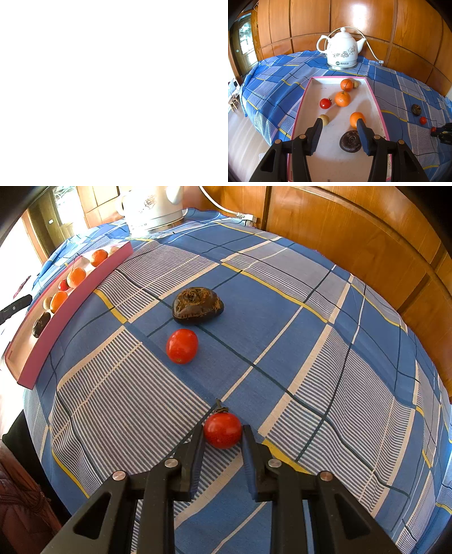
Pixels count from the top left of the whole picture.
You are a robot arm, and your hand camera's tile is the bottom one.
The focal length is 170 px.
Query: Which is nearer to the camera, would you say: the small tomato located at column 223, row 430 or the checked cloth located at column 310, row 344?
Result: The small tomato is closer to the camera.
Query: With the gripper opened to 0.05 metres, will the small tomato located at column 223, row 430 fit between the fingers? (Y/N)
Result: Y
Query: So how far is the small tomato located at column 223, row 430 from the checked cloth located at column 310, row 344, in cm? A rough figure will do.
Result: About 12 centimetres apart.
